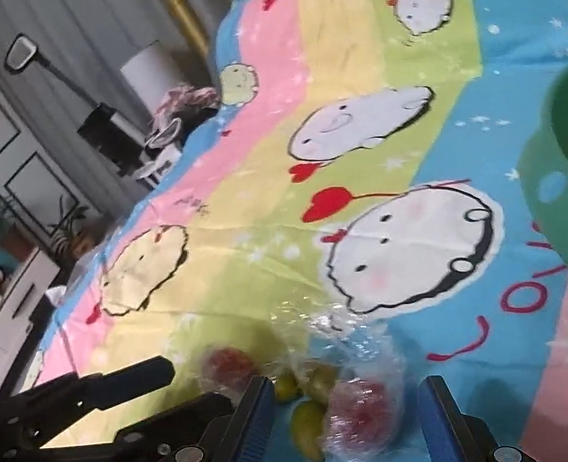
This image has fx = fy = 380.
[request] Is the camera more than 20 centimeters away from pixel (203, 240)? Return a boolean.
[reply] True
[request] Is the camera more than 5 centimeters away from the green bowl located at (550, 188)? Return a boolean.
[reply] True
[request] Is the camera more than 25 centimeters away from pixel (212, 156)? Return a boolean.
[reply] True
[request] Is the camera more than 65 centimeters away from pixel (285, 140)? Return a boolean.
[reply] False
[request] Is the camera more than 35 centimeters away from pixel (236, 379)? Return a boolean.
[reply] False
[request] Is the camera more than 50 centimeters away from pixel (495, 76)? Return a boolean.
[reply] False
